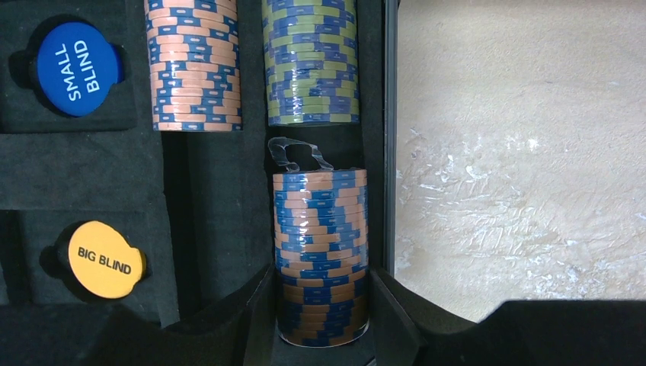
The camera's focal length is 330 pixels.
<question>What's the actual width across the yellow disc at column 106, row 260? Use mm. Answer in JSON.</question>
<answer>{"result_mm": 47}</answer>
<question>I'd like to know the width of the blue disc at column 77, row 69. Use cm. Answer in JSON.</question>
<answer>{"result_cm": 4.5}</answer>
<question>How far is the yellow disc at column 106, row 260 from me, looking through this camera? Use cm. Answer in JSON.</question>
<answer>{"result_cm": 19.1}</answer>
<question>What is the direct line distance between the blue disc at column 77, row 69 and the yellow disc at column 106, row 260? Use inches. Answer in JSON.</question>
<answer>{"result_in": 4.2}</answer>
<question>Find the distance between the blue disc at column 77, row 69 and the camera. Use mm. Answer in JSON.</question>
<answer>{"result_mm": 175}</answer>
